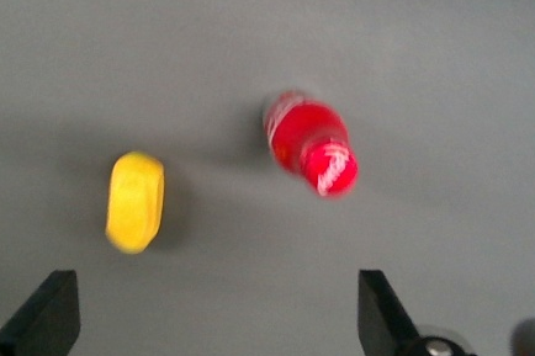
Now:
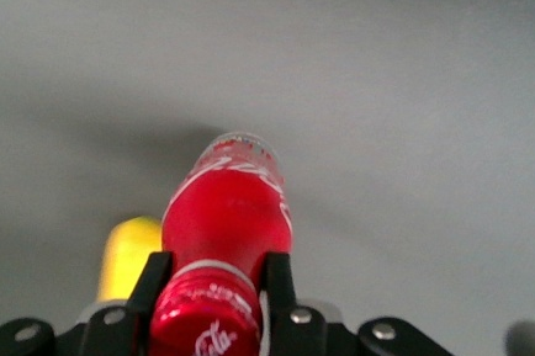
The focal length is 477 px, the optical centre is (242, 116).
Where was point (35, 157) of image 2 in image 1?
[13, 107]
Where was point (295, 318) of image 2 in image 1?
on the gripper
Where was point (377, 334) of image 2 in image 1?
on the gripper
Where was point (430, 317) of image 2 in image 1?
[401, 231]
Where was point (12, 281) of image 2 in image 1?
out of view
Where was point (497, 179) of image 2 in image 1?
[450, 95]
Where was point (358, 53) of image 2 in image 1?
out of view
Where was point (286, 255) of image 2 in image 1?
on the gripper
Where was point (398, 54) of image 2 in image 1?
out of view
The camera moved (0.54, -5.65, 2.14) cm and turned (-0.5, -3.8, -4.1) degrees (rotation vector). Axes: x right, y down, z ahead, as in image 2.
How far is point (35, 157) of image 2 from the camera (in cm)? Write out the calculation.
Match in image 1: (13, 107)
Lens distortion: small
Without the rotation = (13, 107) rotated by (0.5, 3.8, 4.1) degrees = (52, 88)
Shift in y = 88 - 157 = -69 px
Pixels from centre = 88 - 116 = -28 px
Depth = (focal length * move down - pixels from centre * move ahead) / shift = (477 * (-5.65) - (-28) * 2.14) / (-69) = (-2695.05 - (-59.92)) / (-69) = -2635.13 / (-69) = 38.2 cm
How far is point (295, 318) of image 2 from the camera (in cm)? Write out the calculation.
Match in image 1: it moves with the camera, so can't triangulate
Depth by eye: about 10.8 cm
